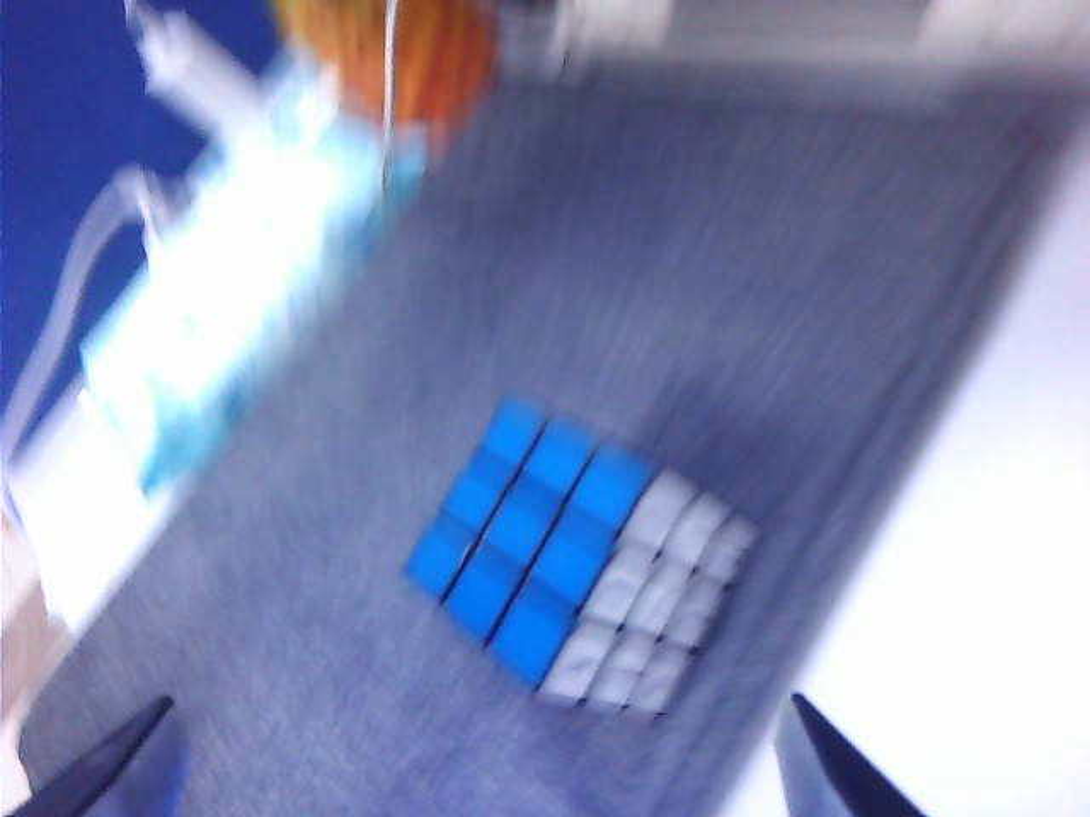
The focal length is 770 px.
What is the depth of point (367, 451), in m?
0.32
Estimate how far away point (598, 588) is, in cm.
17.4
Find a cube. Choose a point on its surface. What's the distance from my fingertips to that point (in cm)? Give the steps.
Where the fingertips would meet: pixel (482, 707), depth ~ 9.6 cm
Cube: pixel (532, 634), depth ~ 17.5 cm
Ahead = object depth - fingertip depth = 17.5 - 9.6 = 7.9 cm
Right of the fingertips ~ 0.4 cm
Down from the fingertips ~ 1.4 cm
Distance = sqrt(ahead**2 + right**2 + down**2) = sqrt(7.9**2 + 0.4**2 + 1.4**2) = 8.0 cm
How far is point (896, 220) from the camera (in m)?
0.24
